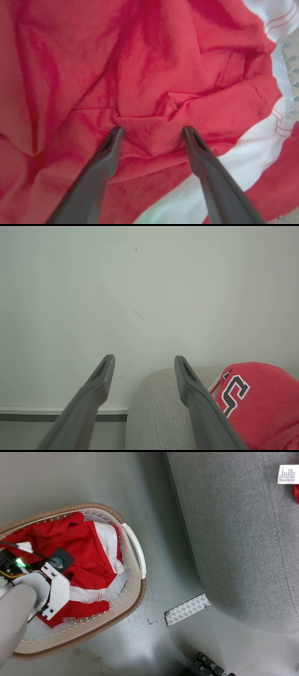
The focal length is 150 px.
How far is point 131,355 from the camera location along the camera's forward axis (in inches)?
19.31

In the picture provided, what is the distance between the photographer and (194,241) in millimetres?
400

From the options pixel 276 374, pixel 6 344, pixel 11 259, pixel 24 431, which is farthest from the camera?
pixel 24 431

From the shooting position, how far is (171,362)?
0.522 m

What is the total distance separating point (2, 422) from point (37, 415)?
0.130 m

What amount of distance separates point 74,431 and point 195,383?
0.200ft

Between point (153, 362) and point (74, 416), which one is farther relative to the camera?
point (153, 362)

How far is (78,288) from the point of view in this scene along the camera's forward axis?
1.315 feet

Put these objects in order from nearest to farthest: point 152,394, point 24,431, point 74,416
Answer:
point 74,416 → point 152,394 → point 24,431

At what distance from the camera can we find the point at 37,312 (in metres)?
0.405

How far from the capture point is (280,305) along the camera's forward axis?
490 millimetres

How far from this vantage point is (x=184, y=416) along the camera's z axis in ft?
0.764

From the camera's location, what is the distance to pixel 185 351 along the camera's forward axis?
51.2cm

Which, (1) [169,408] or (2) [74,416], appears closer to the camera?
(2) [74,416]

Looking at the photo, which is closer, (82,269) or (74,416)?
(74,416)

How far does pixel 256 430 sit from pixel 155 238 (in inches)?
16.75

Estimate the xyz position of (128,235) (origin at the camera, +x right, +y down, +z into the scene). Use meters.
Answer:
(-0.050, -0.245, 0.377)

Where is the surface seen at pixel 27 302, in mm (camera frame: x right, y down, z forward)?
(-325, -95, 393)

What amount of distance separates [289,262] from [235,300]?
0.607ft

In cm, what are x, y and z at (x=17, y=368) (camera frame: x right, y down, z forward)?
(-41.7, 9.4, 45.1)

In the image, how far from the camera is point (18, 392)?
1.580 ft

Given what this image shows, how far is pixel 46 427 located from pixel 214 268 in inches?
30.15

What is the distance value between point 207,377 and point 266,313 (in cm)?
34.0
